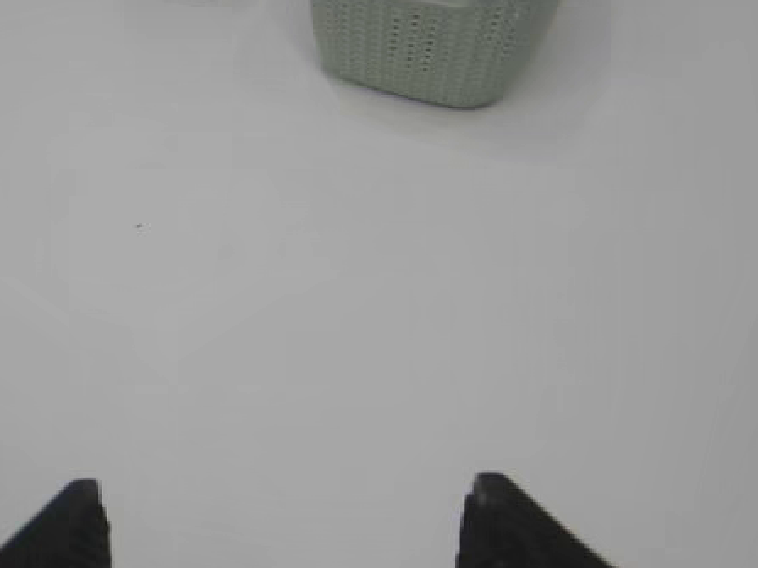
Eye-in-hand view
To point the jaws dead-on at the basket @ x=439, y=24, how much should they move horizontally and vertically in the gripper's own frame? No need to be exact. Right by 95 mm / up by 35 mm
Project the fingertip-to-basket @ x=439, y=24 vector onto the approach axis: how long is it? No need to be exact. 388 mm
